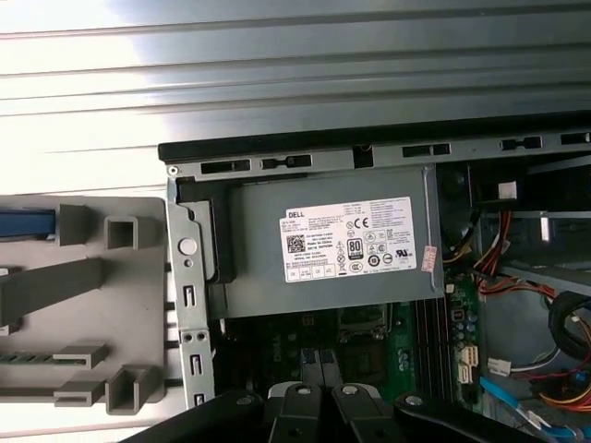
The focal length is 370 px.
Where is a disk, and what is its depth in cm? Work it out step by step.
Pixel: (23, 222)
Edge pixels: (28, 210), (28, 237)
Size in the image = 237 - 210 = 27 px
True size ≈ 2.2 cm
Depth = focal length * true size / size in the image = 370 * 2.2 / 27 = 30.1 cm
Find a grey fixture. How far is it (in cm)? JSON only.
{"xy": [139, 278], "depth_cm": 36.3}
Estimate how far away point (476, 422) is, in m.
0.092
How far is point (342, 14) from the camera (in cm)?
36.5
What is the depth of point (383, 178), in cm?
21.3
